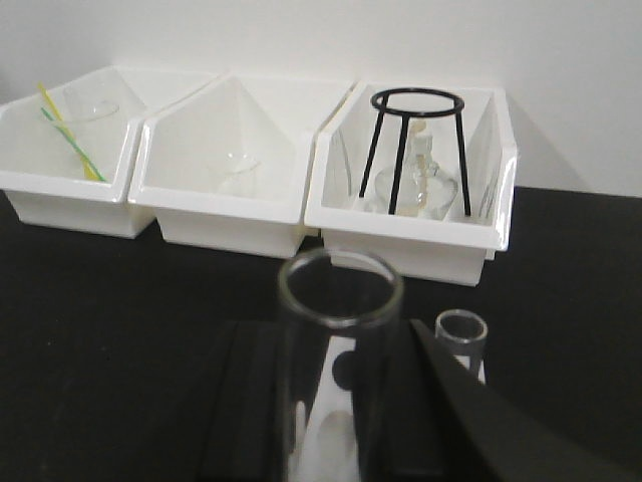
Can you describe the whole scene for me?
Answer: Three white open bins sit in a row on a black surface in front of a pale wall, holding clear vessels, yellow and green sticks, and a black ring-topped stand. Nearer the camera are a blurry clear tube and a smaller clear vial, with white pieces behind them. Dark, out-of-focus shapes, probably the gripper, show at the bottom.
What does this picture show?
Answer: It shows a black tabletop with white open bins holding clear lab-style items at the back, and clear tube-like containers closer to the camera.
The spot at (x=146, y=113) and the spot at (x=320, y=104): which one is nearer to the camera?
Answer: The spot at (x=146, y=113).
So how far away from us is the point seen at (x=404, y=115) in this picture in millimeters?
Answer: 412 mm.
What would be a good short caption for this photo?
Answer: Clear labware and white bins on a black table
